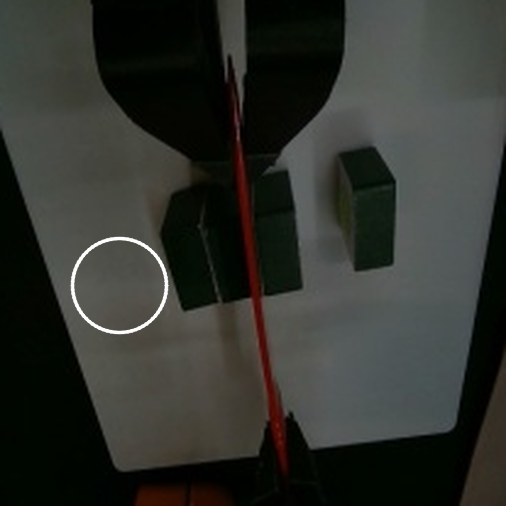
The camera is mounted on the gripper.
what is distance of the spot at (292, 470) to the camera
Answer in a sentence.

Relative to the camera, the spot at (292, 470) sits at a depth of 17.7 cm.

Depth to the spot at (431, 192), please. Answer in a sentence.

In camera coordinates, the spot at (431, 192) has a depth of 19.2 cm.

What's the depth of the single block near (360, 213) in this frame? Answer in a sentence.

From where the picture was taken, the single block near (360, 213) is about 16.2 cm away.

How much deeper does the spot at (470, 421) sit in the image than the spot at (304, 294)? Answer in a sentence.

The offset in depth of the spot at (470, 421) relative to the spot at (304, 294) is 4.7 cm.

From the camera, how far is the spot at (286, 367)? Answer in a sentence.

The spot at (286, 367) lies at roughly 23.8 cm from the camera.

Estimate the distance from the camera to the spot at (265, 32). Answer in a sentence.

The spot at (265, 32) lies at roughly 6.9 cm from the camera.

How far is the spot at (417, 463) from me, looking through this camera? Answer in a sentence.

Measured from the camera, the spot at (417, 463) is 27.9 cm away.

